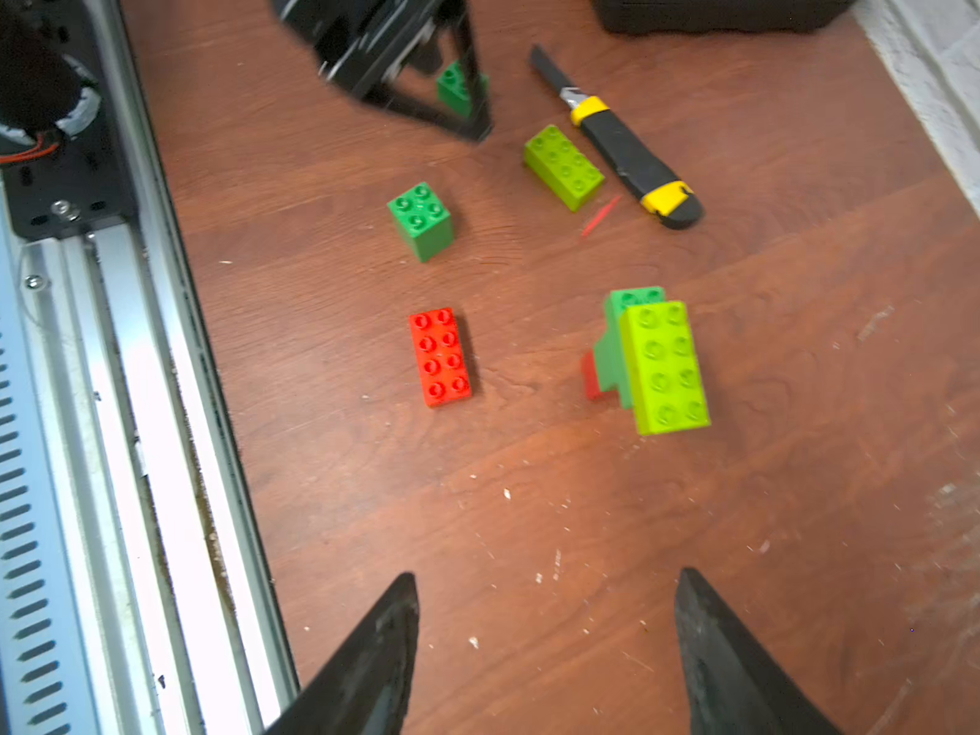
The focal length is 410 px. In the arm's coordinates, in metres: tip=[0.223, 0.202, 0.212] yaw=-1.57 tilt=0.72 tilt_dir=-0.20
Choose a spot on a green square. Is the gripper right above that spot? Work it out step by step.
Green square: pixel (421, 218)
Spot straight below the gripper: (503, 507)
Error right in the image ≈ -0.067 m
Error up in the image ≈ 0.183 m
Image right, in the arm's axes = (cos(yaw), sin(yaw)) = (cos(-1.57), sin(-1.57)) = (0.001, -1.000)
Image up, in the arm's axes = (-sin(yaw), cos(yaw)) = (1.000, 0.001)
Move = error right · image right + error up · image up = -0.067 · (0.001, -1.000) + 0.183 · (1.000, 0.001) = (0.183, 0.067) m
Goal = tip + move = (0.223, 0.202) + (0.183, 0.067) = (0.406, 0.269) m
Length of the move = √(0.183² + 0.067²) = 0.195 m
Lined up (within 0.02 m)? 0.195 ≥ 0.02, so no
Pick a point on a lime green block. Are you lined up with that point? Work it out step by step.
Lime green block: pixel (659, 362)
Spot straight below the gripper: (503, 507)
Error right in the image ≈ 0.071 m
Error up in the image ≈ 0.076 m
Image right, in the arm's axes = (cos(yaw), sin(yaw)) = (cos(-1.57), sin(-1.57)) = (0.001, -1.000)
Image up, in the arm's axes = (-sin(yaw), cos(yaw)) = (1.000, 0.001)
Move = error right · image right + error up · image up = 0.071 · (0.001, -1.000) + 0.076 · (1.000, 0.001) = (0.076, -0.071) m
Goal = tip + move = (0.223, 0.202) + (0.076, -0.071) = (0.299, 0.131) m
Length of the move = √(0.076² + (-0.071)²) = 0.104 m
Lined up (within 0.02 m)? 0.104 ≥ 0.02, so no
